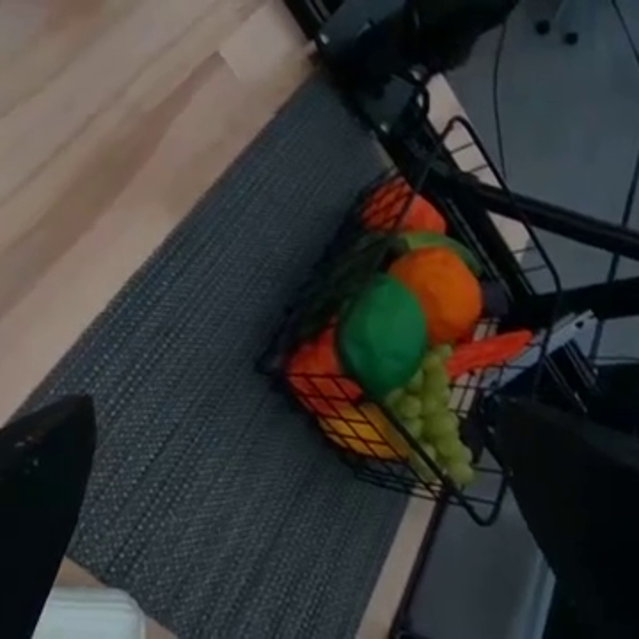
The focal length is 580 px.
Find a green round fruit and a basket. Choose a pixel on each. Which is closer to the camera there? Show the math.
Green round fruit: at (380, 336), depth ~ 39.0 cm
Basket: at (368, 437), depth ~ 47.4 cm
Comparison: 39.0 < 47.4
Closer to the camera: green round fruit
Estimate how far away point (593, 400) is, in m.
0.851
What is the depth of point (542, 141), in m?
2.859
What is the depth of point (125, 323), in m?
0.410
